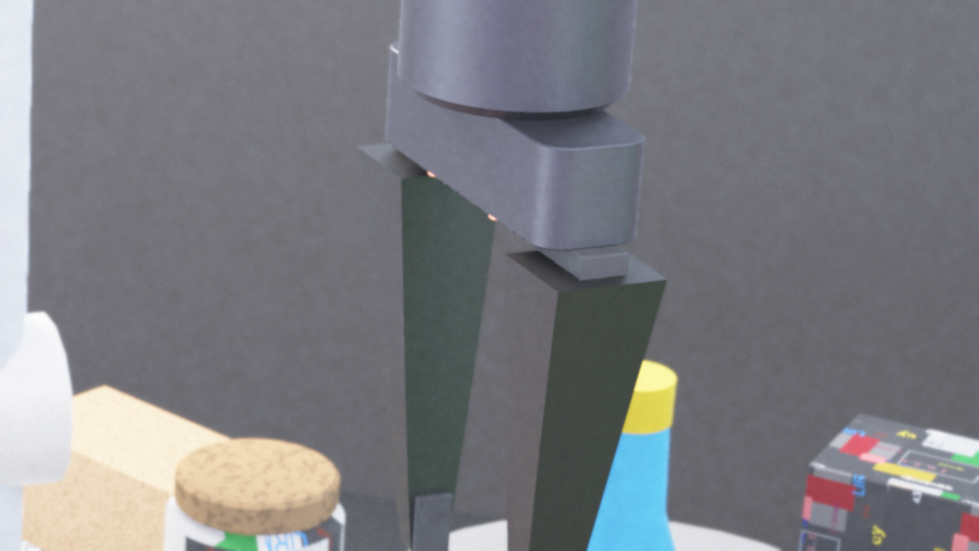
Is the spot at pixel column 915, row 228 in excess of 3 metres from the lens? Write 1 for yes and 0 for no.

0

Give me the range from the camera to the spot at pixel column 139, row 101.

1.81 metres

Check which of the jar near column 255, row 500 and the spot at pixel column 655, row 228 is farther from the camera.

the spot at pixel column 655, row 228

For this image, determine the depth of the spot at pixel column 818, row 48.

1.69 metres

what depth is the spot at pixel column 687, row 432 at

1.78 metres

